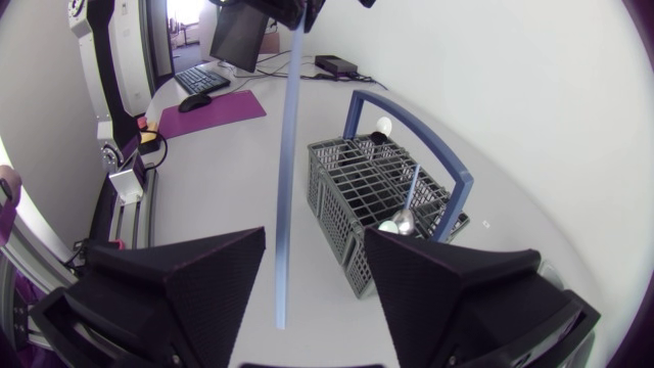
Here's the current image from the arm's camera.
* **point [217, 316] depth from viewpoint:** 2.5 in
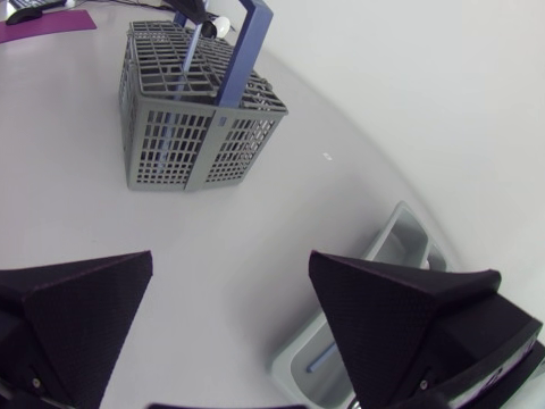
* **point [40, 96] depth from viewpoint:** 9.4 in
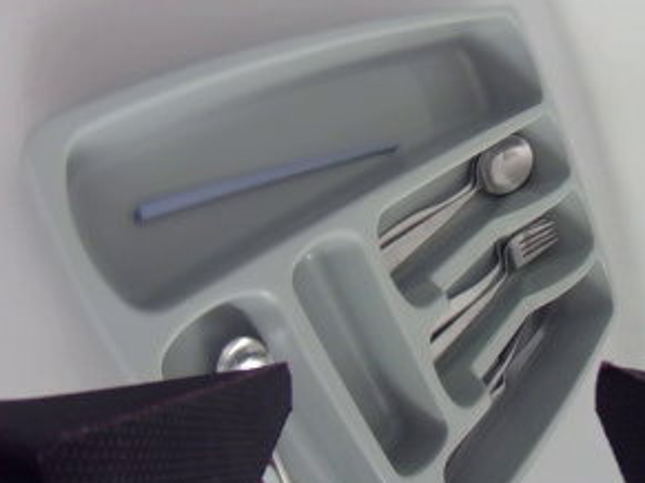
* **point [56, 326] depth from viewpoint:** 7.2 in
